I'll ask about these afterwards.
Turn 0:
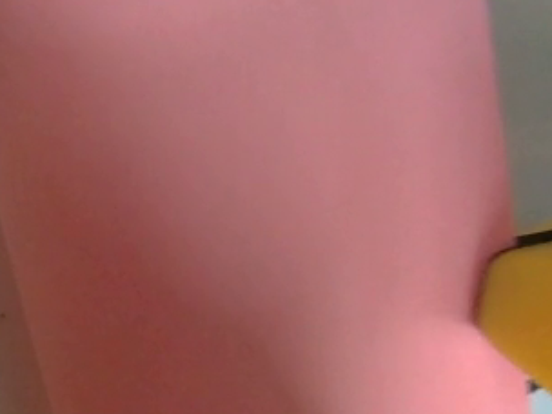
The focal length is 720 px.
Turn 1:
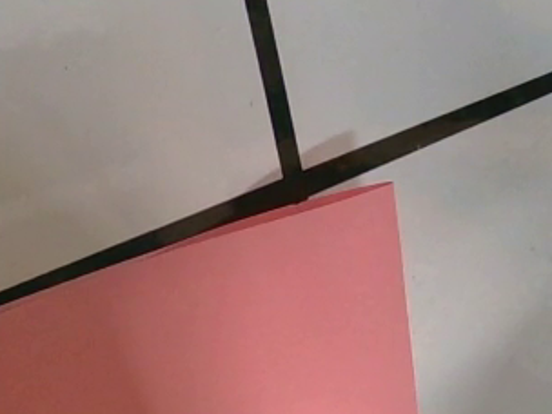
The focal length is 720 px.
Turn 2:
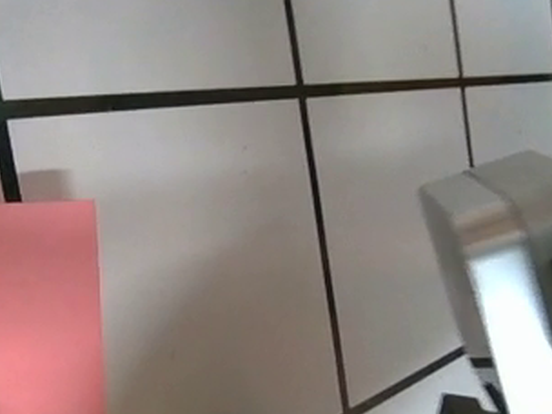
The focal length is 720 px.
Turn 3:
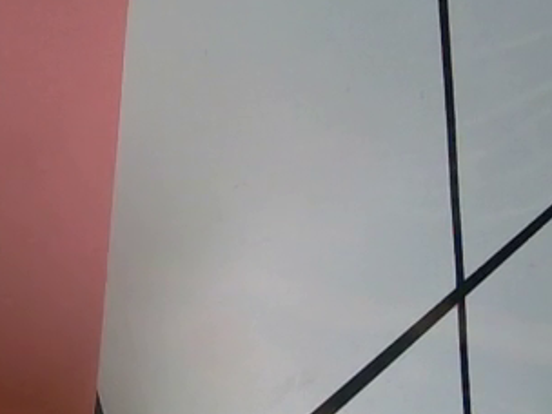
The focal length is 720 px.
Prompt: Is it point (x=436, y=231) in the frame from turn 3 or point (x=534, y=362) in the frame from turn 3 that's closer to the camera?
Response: point (x=436, y=231) in the frame from turn 3

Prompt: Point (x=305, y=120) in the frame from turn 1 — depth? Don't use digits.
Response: eleven centimetres

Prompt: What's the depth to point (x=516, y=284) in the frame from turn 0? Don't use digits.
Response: twelve centimetres

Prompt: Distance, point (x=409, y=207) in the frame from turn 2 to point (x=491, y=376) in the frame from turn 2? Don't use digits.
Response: fourteen centimetres

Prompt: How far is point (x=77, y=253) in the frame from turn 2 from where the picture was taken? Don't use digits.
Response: fifteen centimetres

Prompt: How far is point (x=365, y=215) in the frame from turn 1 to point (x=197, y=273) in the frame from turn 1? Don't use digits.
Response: three centimetres

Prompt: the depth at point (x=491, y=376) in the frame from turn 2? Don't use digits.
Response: twelve centimetres

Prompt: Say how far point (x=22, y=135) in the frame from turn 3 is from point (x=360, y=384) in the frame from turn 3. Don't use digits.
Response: eight centimetres

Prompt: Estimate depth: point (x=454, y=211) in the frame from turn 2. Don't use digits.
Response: twelve centimetres

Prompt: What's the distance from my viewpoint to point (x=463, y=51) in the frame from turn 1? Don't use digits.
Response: thirteen centimetres

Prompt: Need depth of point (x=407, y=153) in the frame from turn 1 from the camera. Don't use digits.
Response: twelve centimetres

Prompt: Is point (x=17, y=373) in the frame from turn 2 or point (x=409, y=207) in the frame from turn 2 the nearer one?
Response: point (x=17, y=373) in the frame from turn 2

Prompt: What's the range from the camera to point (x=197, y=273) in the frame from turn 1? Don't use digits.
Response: nine centimetres

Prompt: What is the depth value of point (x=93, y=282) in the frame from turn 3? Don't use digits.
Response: eight centimetres

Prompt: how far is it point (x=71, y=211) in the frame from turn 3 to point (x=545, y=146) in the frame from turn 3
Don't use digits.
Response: fifteen centimetres

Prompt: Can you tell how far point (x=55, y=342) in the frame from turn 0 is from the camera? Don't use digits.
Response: nine centimetres

